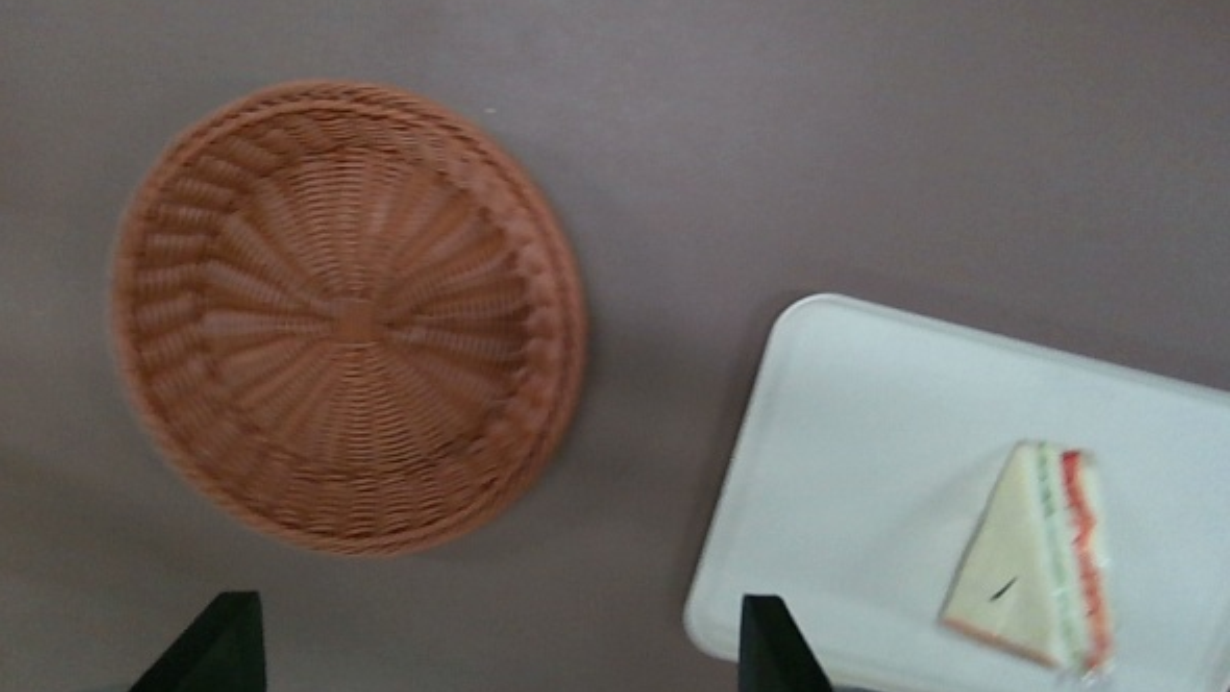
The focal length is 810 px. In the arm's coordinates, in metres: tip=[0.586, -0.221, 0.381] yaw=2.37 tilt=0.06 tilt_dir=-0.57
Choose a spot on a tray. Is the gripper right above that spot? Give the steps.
Tray: at (834, 461)
Where the gripper would land: (575, 336)
Gap right in the image: about 0.173 m
Gap up in the image: about -0.097 m
Image right, in the arm's axes = (cos(yaw), sin(yaw)) = (cos(2.37), sin(2.37)) = (-0.717, 0.697)
Image up, in the arm's axes = (-sin(yaw), cos(yaw)) = (-0.697, -0.717)
Move = gap right * image right + gap up * image up = 0.173 * (-0.717, 0.697) + (-0.097) * (-0.697, -0.717) = (-0.056, 0.190) m
New position = tip + move = (0.586, -0.221) + (-0.056, 0.190) = (0.530, -0.031) m
Distance to move = sqrt((-0.056)^2 + 0.190^2) = 0.198 m
Lined up (within 0.02 m)? 0.198 >= 0.02, so no
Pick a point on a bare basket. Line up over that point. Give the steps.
Bare basket: at (345, 313)
Where the gripper would land: (575, 336)
Gap right in the image: about -0.153 m
Gap up in the image: about 0.008 m
Image right, in the arm's axes = (cos(yaw), sin(yaw)) = (cos(2.37), sin(2.37)) = (-0.717, 0.697)
Image up, in the arm's axes = (-sin(yaw), cos(yaw)) = (-0.697, -0.717)
Move = gap right * image right + gap up * image up = -0.153 * (-0.717, 0.697) + 0.008 * (-0.697, -0.717) = (0.104, -0.112) m
New position = tip + move = (0.586, -0.221) + (0.104, -0.112) = (0.690, -0.333) m
Distance to move = sqrt(0.104^2 + (-0.112)^2) = 0.153 m
Lined up before moving (within 0.02 m)? 0.153 >= 0.02, so no
